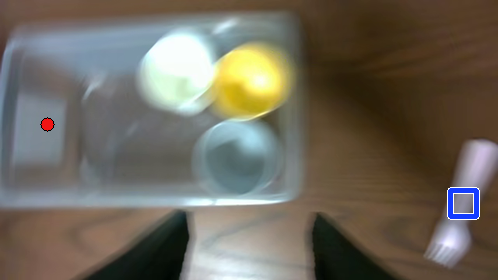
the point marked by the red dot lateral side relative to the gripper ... left
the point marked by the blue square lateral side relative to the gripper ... right
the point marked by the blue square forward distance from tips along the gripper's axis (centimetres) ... 17.4
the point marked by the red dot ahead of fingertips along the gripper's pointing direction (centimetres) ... 27.6
